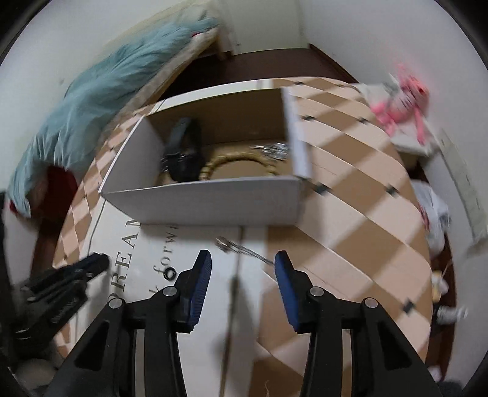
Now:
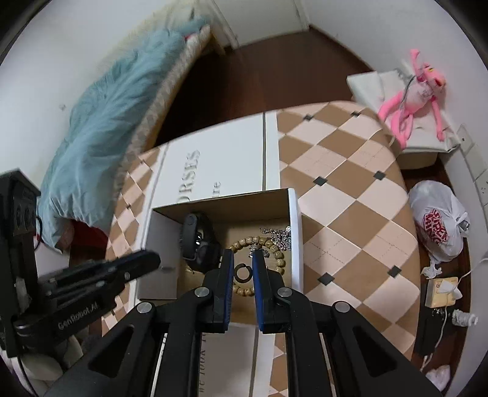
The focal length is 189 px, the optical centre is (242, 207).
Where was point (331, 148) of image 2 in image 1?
[319, 101]
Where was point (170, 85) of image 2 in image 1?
[171, 68]
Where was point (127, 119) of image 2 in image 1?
[128, 82]
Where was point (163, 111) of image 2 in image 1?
[160, 88]
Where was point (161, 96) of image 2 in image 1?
[161, 75]
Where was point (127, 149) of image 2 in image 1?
[121, 110]
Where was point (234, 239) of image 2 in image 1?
[220, 157]
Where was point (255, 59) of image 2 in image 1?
[253, 66]
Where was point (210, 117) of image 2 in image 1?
hidden
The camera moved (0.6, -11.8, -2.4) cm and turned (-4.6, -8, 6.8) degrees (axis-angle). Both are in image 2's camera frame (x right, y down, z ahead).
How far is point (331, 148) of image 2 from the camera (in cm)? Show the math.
In image 1: (319, 101)
Lens distortion: too large to triangulate
Depth ≈ 23.6 cm
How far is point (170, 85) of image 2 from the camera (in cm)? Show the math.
In image 1: (171, 68)
Lens distortion: too large to triangulate
Depth ≈ 69.1 cm
